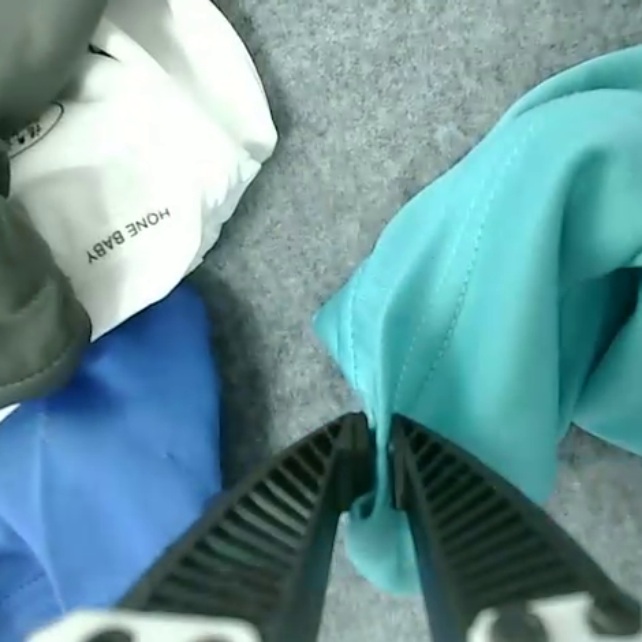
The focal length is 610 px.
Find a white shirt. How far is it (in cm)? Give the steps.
Position in the image: (155, 152)
Opposite edges: (59, 103), (224, 223)
Apparent span = sqrt((224 - 59)^2 + (223 - 103)^2) = 204 px
Real span: about 5.6 cm
Distance = focal length * real span / apparent span = 610 * 5.6 / 204 = 16.7 cm
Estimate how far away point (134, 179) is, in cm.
17.2
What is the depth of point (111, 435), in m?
0.164
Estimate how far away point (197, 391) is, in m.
0.168
